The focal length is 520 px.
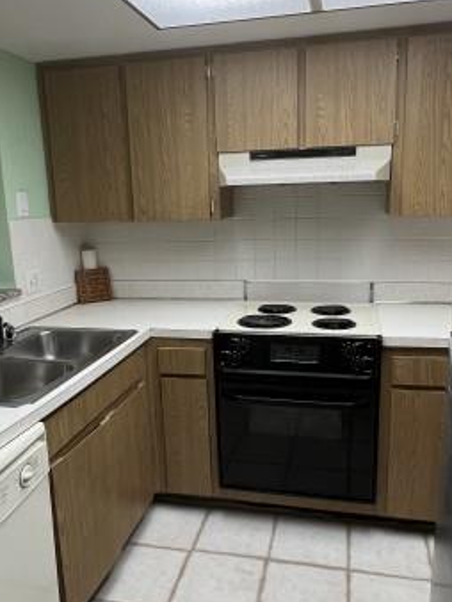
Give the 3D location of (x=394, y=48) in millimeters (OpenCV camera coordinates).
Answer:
(733, -1098, 2303)

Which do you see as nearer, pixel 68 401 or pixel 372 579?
pixel 68 401

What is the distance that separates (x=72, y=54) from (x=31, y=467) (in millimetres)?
1965

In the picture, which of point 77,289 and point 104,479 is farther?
point 77,289

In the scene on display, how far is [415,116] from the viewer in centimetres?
234

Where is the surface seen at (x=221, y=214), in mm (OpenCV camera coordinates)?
(-23, -434, 2643)

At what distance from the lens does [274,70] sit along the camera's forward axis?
2.43 meters

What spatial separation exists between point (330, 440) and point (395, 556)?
1.79 feet

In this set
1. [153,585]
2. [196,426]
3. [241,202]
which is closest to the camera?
[153,585]

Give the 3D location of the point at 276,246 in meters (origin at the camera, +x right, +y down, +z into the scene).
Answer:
(0.28, -0.29, 2.86)

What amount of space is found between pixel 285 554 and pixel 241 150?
6.02 feet

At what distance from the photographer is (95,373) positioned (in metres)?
1.90

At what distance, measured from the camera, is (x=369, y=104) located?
7.75ft

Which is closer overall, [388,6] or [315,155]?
[388,6]

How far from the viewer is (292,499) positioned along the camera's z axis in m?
2.40

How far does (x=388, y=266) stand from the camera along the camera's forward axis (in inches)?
108

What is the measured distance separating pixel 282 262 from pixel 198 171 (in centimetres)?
67

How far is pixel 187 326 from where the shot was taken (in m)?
2.40

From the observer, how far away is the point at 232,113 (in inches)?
98.4

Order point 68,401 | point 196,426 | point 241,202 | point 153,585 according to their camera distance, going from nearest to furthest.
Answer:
point 68,401 < point 153,585 < point 196,426 < point 241,202

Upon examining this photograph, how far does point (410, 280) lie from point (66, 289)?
1854mm

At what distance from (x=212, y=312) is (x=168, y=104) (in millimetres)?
1041

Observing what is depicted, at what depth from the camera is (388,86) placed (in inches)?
92.0
